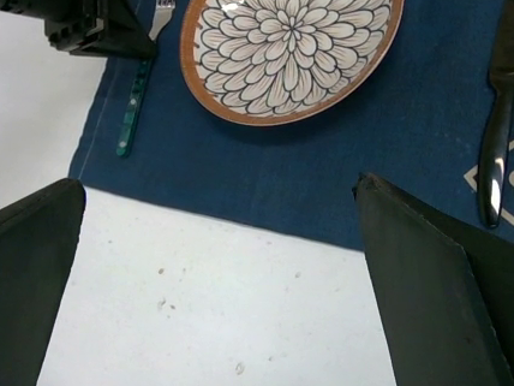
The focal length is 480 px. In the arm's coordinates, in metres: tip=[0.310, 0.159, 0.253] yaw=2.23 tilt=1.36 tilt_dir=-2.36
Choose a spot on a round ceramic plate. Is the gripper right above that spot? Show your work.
Round ceramic plate: at (292, 16)
Spot straight below the gripper: (387, 278)
Offset right in the image ≈ -0.048 m
Offset up in the image ≈ 0.231 m
Image right, in the arm's axes = (cos(yaw), sin(yaw)) = (cos(2.23), sin(2.23)) = (-0.612, 0.790)
Image up, in the arm's axes = (-sin(yaw), cos(yaw)) = (-0.790, -0.612)
Move = offset right · image right + offset up · image up = -0.048 · (-0.612, 0.790) + 0.231 · (-0.790, -0.612) = (-0.153, -0.179) m
New position = tip + move = (0.310, 0.159) + (-0.153, -0.179) = (0.157, -0.020) m
Distance to move = √((-0.153)² + (-0.179)²) = 0.235 m
Lined up (within 0.02 m)? 0.235 ≥ 0.02, so no
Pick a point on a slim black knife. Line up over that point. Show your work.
Slim black knife: at (503, 99)
Spot straight below the gripper: (387, 278)
Offset right in the image ≈ 0.098 m
Offset up in the image ≈ 0.110 m
Image right, in the arm's axes = (cos(yaw), sin(yaw)) = (cos(2.23), sin(2.23)) = (-0.612, 0.790)
Image up, in the arm's axes = (-sin(yaw), cos(yaw)) = (-0.790, -0.612)
Move = offset right · image right + offset up · image up = 0.098 · (-0.612, 0.790) + 0.110 · (-0.790, -0.612) = (-0.147, 0.010) m
New position = tip + move = (0.310, 0.159) + (-0.147, 0.010) = (0.163, 0.169) m
Distance to move = √((-0.147)² + 0.010²) = 0.147 m
Lined up before the move (within 0.02 m)? 0.147 ≥ 0.02, so no
